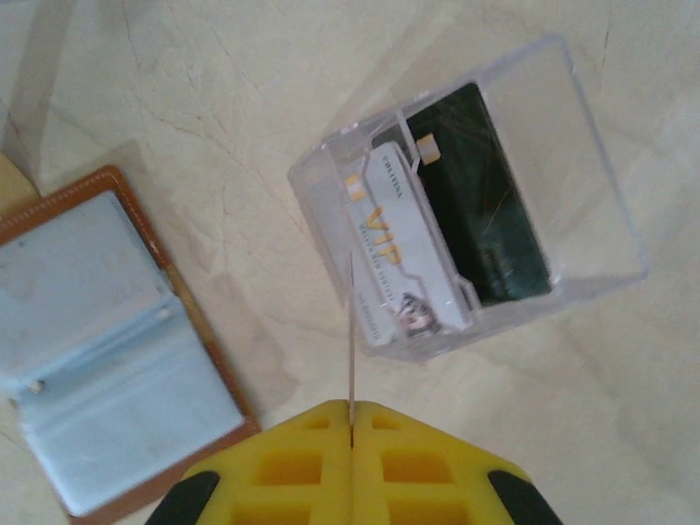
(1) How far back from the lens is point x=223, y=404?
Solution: 0.210 m
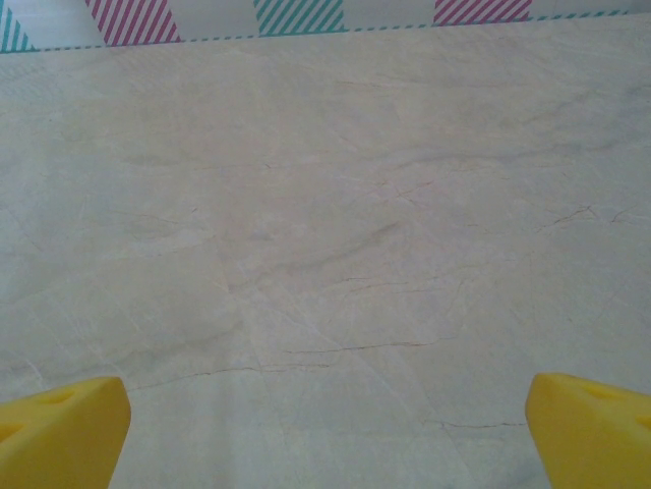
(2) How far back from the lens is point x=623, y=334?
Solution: 0.165 m
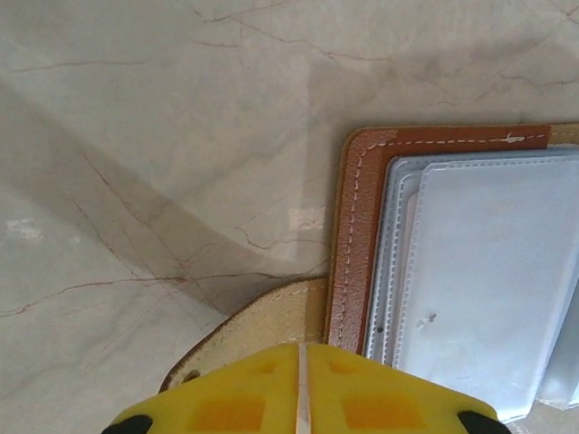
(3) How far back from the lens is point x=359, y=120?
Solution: 0.103 m
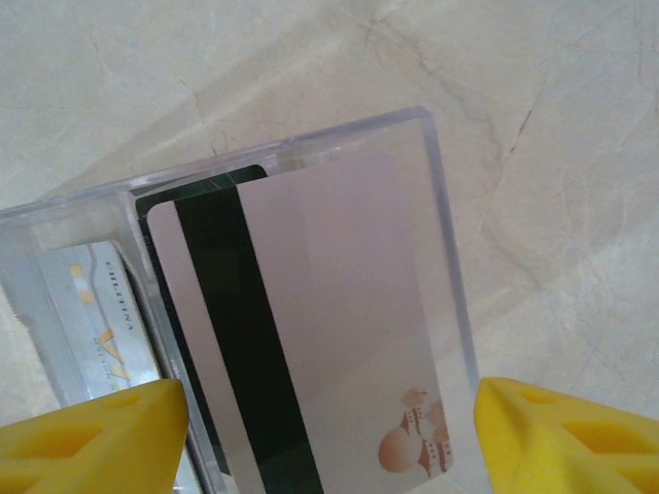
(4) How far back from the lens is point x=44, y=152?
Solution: 0.128 m
